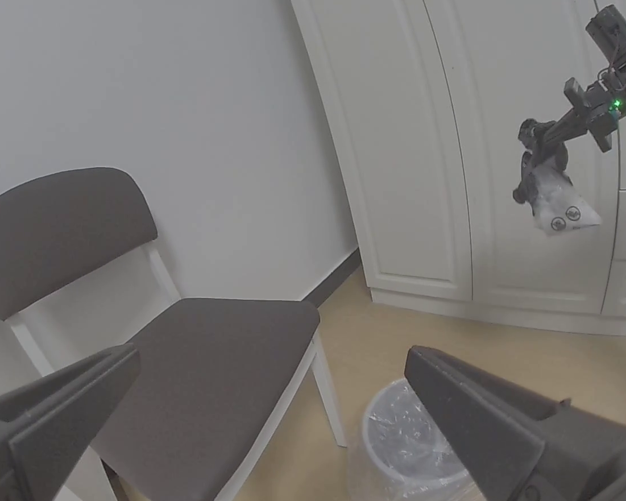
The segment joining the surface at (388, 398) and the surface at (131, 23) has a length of 1.10 m.
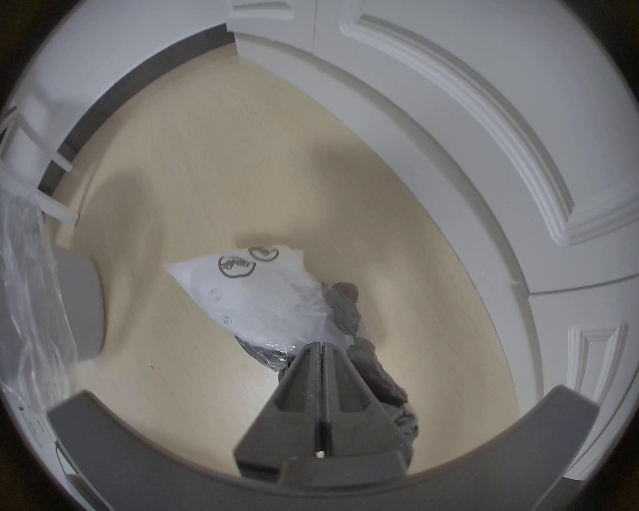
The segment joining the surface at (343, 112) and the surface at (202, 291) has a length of 0.29 m.
